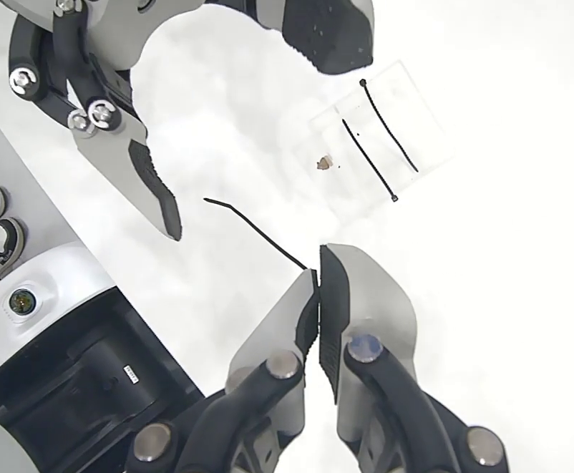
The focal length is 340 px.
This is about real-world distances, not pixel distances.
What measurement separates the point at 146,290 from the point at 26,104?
0.228 meters

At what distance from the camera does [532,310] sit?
31.1 centimetres

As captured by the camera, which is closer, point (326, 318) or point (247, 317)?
point (326, 318)

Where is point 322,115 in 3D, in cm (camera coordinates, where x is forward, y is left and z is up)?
(33.5, -3.3, 11.4)

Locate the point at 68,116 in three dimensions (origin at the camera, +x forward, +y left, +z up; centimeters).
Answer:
(13.5, 8.0, 4.3)

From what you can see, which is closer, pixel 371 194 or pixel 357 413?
pixel 357 413

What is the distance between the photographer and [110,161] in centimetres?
14.1

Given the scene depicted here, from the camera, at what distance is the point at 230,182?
353 millimetres

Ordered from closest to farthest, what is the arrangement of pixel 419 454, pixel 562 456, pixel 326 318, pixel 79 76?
pixel 419 454 → pixel 326 318 → pixel 79 76 → pixel 562 456

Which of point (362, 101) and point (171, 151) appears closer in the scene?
point (362, 101)

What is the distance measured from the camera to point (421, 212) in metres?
0.325

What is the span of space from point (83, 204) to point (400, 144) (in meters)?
0.322

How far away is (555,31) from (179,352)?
1.609 ft

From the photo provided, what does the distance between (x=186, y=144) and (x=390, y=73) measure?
0.209 m

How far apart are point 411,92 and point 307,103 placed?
0.101m

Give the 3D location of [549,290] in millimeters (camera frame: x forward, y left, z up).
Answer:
(308, -256, -54)

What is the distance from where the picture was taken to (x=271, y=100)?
0.341 metres

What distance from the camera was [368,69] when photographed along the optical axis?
1.066 ft

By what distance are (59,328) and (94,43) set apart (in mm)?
725

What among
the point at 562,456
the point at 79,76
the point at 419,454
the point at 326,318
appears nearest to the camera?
the point at 419,454

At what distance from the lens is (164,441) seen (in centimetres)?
7.0

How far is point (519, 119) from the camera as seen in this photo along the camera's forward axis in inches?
12.01

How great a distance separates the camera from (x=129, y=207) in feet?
1.211
